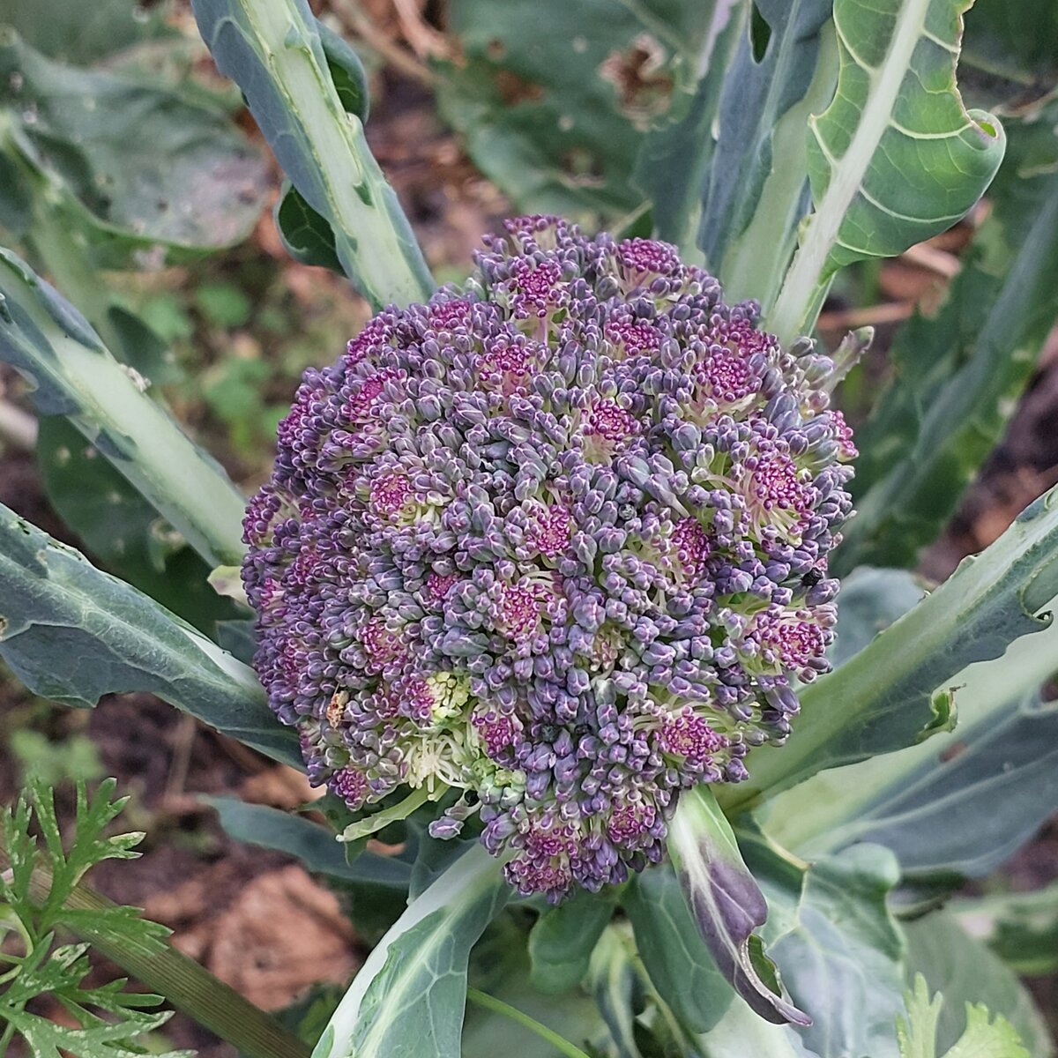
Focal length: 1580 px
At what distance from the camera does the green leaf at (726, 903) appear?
It's about 28.8 cm away.

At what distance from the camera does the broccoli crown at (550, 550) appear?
It's about 30.0 cm away.

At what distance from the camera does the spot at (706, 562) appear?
It's about 30.6 cm away.

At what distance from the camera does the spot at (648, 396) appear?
It's about 31.3 cm away.

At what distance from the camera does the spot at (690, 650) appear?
It's about 29.9 cm away.

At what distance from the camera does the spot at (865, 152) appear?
It's about 31.3 cm away.

